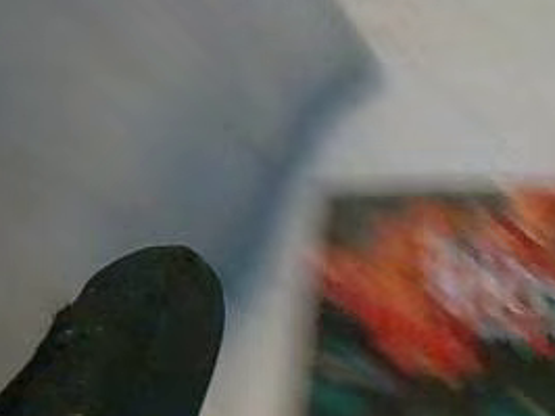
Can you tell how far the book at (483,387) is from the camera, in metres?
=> about 0.336 metres
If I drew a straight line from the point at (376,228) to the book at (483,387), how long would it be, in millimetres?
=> about 104 millimetres
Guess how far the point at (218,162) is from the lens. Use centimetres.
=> about 36.8 centimetres
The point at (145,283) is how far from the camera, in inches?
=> about 3.6 inches
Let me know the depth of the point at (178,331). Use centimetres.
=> about 8.9 centimetres
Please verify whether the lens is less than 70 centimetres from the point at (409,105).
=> yes
